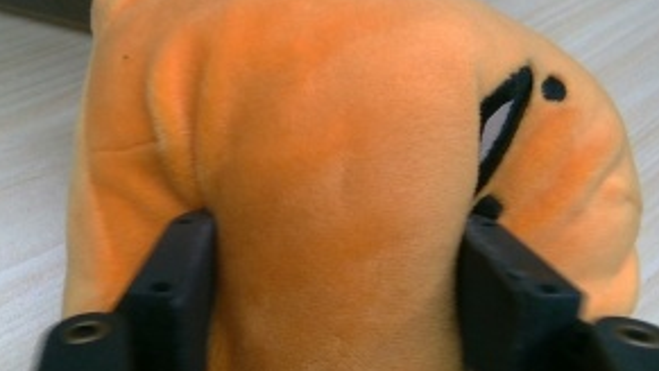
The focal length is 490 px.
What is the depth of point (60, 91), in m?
0.19
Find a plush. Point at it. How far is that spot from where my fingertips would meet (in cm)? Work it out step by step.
Where the fingertips would meet: pixel (331, 256), depth ≈ 11.4 cm
Plush: pixel (320, 102), depth ≈ 8.5 cm
Forward = object depth − fingertip depth = 8.5 − 11.4 = -2.9 cm
Right of the fingertips ≈ -0.4 cm
Down from the fingertips ≈ -2.8 cm
Straight-line distance = √(forward² + right² + down²) = √((-2.9)² + (-0.4)² + (-2.8)²) = 4.1 cm
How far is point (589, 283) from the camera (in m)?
0.10
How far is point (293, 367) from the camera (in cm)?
8.6
